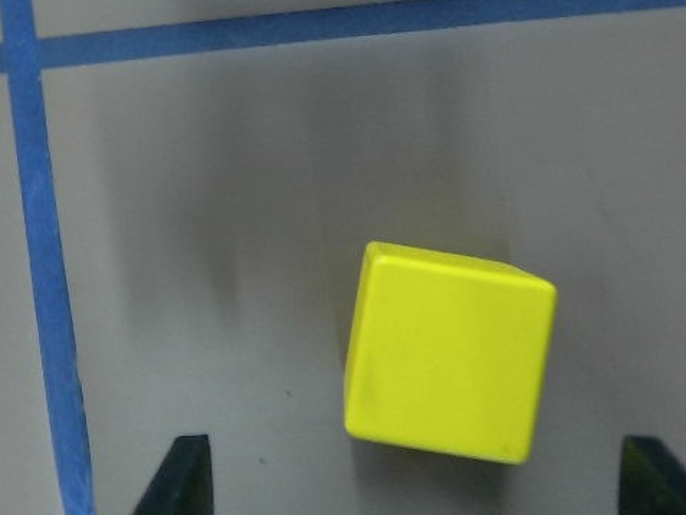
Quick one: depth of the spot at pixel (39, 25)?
21.5cm
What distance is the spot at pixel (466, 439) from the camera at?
18.3cm
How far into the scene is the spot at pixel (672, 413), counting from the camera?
23.3cm
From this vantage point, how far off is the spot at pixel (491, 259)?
22.6cm
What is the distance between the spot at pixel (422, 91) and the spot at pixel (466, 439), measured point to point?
11.0cm
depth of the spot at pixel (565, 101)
21.8cm
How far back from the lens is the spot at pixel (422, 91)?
21.8cm
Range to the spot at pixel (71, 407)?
23.1cm
